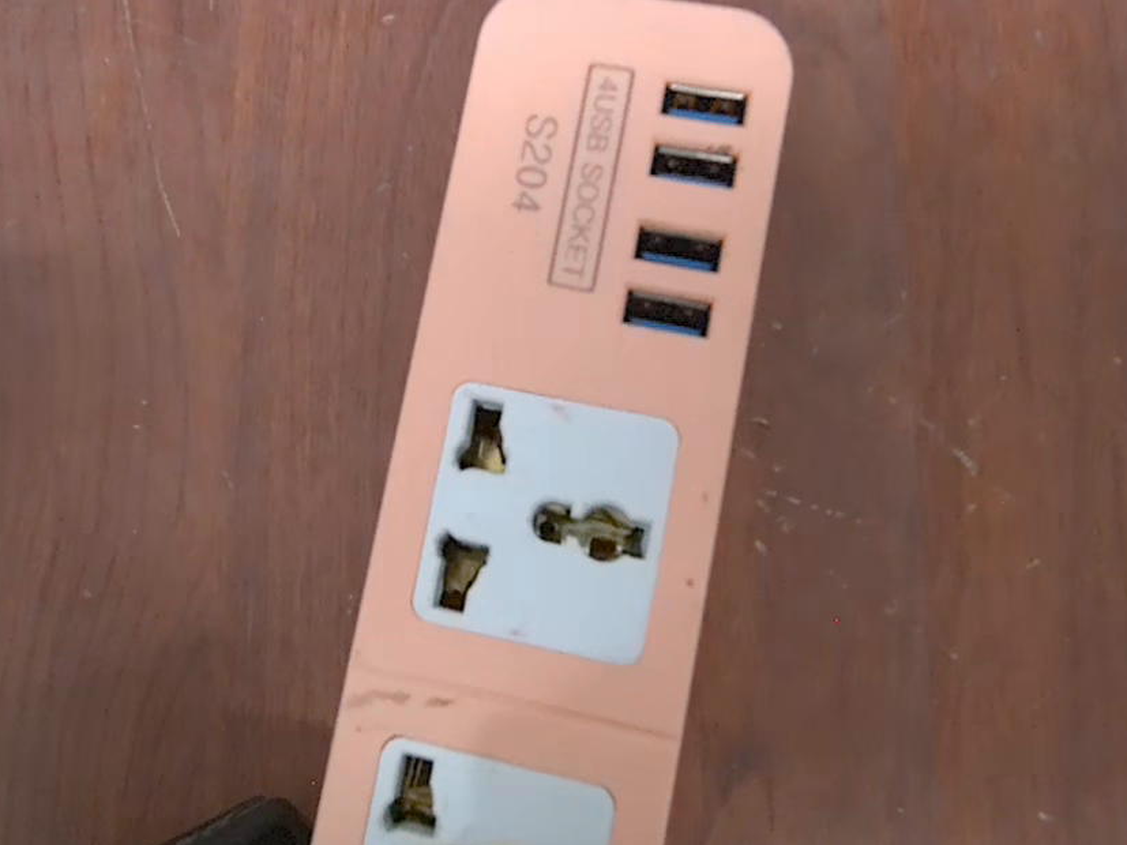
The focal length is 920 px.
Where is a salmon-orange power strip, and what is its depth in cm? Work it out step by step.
Pixel: (573, 280)
Edges: (378, 522), (707, 580)
Span in the image = √((707 − 378)² + (580 − 522)²) = 334 px
True span ≈ 4.5 cm
Distance from the camera = focal length × true span / span in the image = 920 × 4.5 / 334 = 12.4 cm
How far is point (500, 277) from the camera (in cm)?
12.7
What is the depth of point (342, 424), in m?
0.18
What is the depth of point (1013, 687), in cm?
15.7
